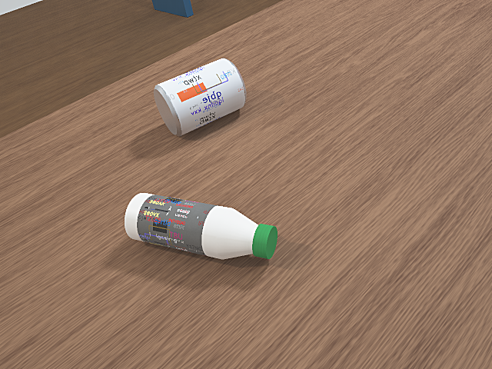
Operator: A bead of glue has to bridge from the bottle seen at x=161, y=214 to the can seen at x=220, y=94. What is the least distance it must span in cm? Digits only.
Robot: 13.4
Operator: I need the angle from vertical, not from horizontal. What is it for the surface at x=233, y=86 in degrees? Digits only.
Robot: 22
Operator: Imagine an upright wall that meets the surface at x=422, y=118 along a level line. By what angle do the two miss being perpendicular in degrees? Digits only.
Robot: 0
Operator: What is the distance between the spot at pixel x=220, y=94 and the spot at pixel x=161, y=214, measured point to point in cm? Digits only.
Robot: 22.2
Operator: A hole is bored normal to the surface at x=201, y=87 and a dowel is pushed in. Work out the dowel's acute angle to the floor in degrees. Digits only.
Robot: 47
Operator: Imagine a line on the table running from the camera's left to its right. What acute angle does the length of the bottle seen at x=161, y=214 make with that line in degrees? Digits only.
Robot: 22
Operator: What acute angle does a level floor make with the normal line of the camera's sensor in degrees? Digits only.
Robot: 40
